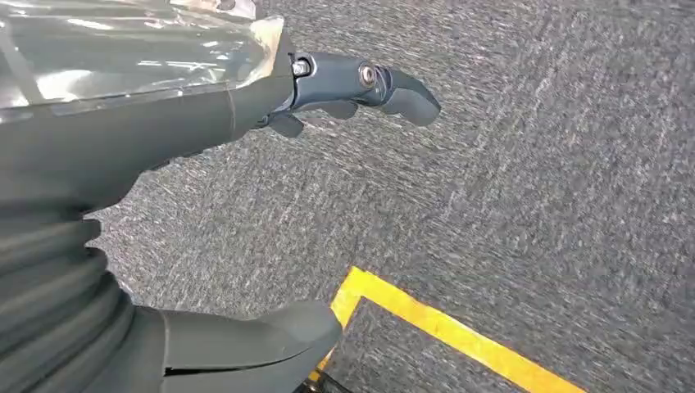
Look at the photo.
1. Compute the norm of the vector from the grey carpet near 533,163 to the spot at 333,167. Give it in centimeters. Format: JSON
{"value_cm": 27.9}
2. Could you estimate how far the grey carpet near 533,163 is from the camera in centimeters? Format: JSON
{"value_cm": 48.1}
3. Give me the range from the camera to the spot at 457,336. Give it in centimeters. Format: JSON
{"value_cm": 45.6}
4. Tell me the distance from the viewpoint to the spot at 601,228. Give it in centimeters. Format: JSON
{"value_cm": 44.6}
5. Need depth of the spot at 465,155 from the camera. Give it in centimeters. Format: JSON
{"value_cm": 50.3}
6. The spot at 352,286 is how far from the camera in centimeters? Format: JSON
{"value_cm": 49.9}
